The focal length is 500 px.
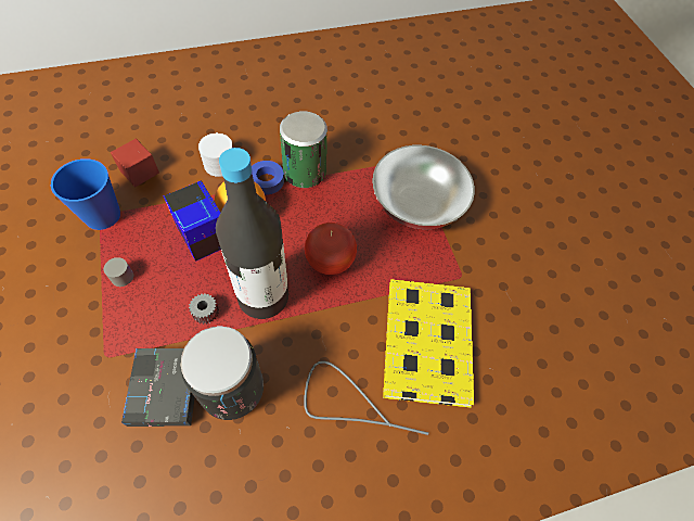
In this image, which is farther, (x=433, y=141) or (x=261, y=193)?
(x=433, y=141)

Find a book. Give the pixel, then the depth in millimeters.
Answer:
(428, 344), 704 millimeters

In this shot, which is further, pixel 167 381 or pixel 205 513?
pixel 167 381

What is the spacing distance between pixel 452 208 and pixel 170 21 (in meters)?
0.65

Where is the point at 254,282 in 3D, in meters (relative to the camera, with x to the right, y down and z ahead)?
(-0.117, 0.028, 0.627)

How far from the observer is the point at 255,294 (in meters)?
0.66

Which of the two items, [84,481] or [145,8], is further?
[145,8]

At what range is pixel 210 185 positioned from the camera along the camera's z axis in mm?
843

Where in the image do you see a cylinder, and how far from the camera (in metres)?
(213, 152), 0.818 metres

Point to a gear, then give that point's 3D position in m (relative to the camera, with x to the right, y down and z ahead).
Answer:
(202,304), at (-0.209, 0.063, 0.719)

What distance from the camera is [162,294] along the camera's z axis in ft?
2.42

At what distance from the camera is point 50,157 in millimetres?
855

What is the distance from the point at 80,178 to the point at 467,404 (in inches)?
25.93

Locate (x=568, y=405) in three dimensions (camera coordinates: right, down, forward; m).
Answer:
(0.306, 0.199, 0.686)

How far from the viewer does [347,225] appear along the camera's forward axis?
0.82m

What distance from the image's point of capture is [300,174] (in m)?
0.81

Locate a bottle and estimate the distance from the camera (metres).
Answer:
(251, 240), 0.555 metres

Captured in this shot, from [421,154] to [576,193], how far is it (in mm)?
284

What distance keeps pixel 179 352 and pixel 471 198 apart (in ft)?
1.62

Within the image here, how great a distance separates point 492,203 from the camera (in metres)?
0.85

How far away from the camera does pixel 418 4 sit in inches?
42.66
